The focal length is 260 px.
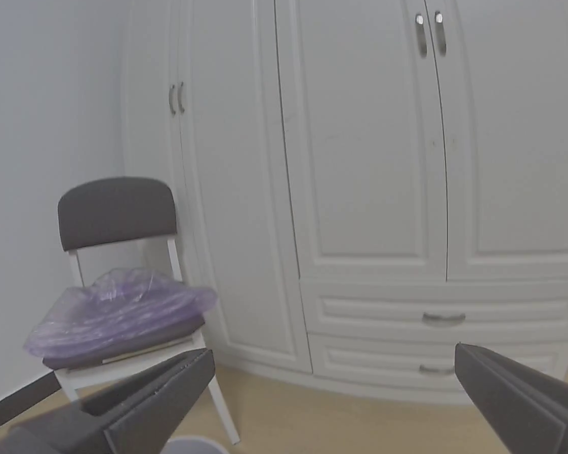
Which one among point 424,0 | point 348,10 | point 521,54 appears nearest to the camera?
point 521,54

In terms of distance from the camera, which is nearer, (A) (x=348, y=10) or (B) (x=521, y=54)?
(B) (x=521, y=54)

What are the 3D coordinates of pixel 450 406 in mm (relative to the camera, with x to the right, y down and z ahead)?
(496, 571, 616)

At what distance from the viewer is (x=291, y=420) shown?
0.72 m

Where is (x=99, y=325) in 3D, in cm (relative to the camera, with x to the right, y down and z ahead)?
(-41.7, 21.6, 51.5)

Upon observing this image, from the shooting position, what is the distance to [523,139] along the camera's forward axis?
410mm

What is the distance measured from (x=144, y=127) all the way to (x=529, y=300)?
1.37 m

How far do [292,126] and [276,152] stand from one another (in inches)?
3.34

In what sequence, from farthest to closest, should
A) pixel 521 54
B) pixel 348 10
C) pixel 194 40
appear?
1. pixel 194 40
2. pixel 348 10
3. pixel 521 54

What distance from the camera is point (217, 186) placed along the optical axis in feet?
2.71

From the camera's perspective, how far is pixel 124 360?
0.51 m

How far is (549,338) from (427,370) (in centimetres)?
35.7

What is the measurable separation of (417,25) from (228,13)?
576 millimetres

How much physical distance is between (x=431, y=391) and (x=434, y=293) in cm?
34.8

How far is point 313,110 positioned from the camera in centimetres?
63.1

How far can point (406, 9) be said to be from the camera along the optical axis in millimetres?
464

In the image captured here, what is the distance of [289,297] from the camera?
2.581 feet

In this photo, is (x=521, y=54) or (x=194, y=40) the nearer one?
(x=521, y=54)

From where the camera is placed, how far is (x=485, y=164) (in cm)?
46.6

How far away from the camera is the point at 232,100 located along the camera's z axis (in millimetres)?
737

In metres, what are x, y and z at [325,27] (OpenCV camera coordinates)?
(0.090, -0.514, 0.566)

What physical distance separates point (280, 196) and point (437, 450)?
2.706 feet

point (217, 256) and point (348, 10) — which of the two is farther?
point (217, 256)
